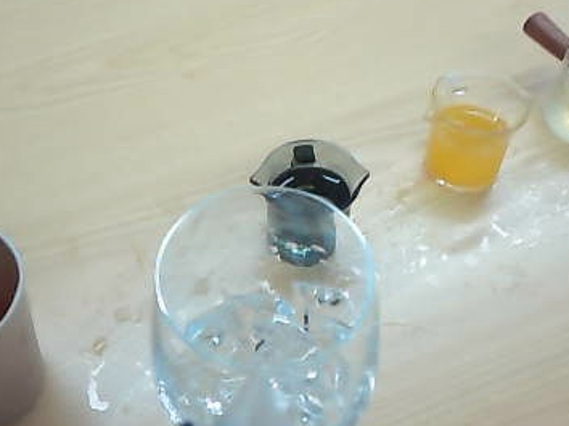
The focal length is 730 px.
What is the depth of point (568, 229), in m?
0.472
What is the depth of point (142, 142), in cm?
52.2
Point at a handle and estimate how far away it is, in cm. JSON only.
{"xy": [539, 26], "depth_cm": 54.0}
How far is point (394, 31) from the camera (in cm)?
60.5
